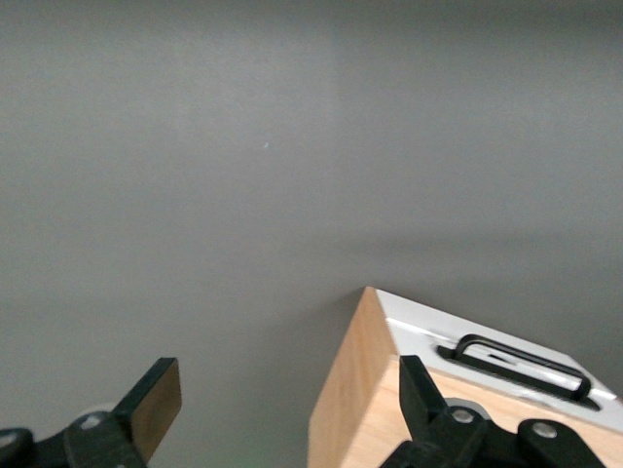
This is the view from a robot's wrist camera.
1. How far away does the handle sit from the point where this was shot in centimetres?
43.9 cm from the camera.
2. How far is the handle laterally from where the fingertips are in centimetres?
From here, 32.2 cm right.
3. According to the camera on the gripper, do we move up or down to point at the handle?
I'd say down.
